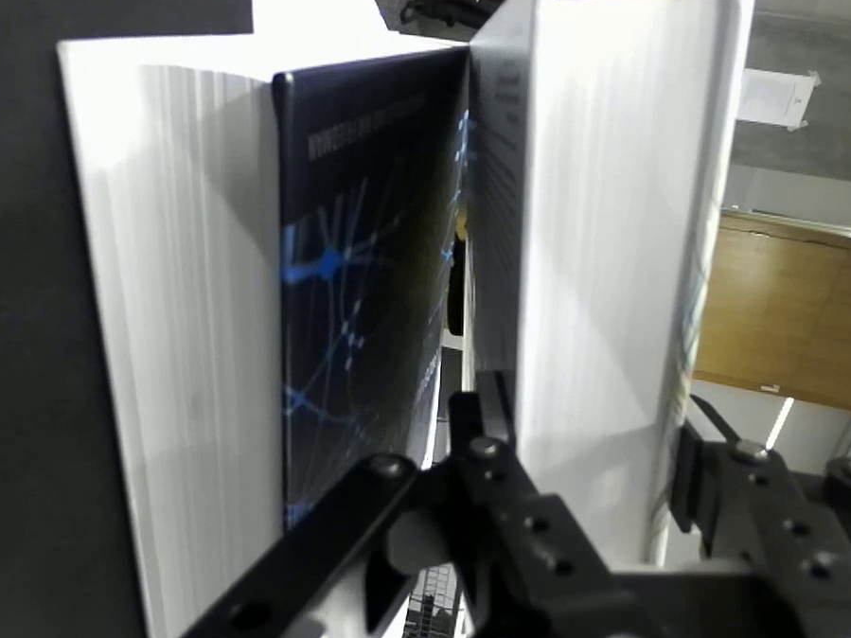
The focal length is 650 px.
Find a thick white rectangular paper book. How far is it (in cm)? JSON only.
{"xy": [288, 152], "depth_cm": 12.4}
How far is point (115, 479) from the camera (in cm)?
17.4
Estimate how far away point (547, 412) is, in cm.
14.2
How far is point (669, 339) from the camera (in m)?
0.137
